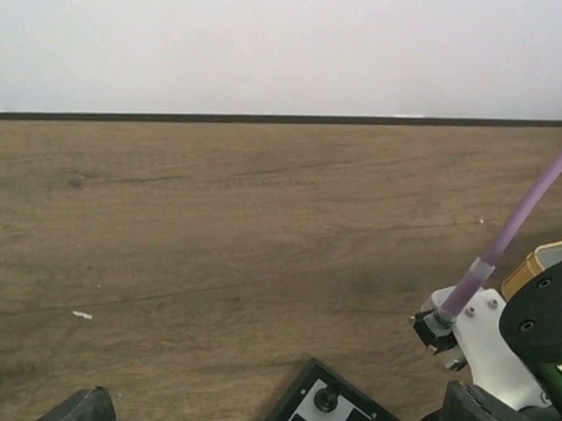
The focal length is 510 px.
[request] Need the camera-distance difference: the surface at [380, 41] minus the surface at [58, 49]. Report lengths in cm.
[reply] around 10.2 cm
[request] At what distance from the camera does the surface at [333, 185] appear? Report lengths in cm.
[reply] around 55.8 cm
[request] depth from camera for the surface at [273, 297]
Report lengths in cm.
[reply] around 44.0 cm
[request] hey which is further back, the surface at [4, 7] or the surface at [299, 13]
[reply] the surface at [299, 13]
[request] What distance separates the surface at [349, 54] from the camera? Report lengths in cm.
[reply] around 61.1 cm
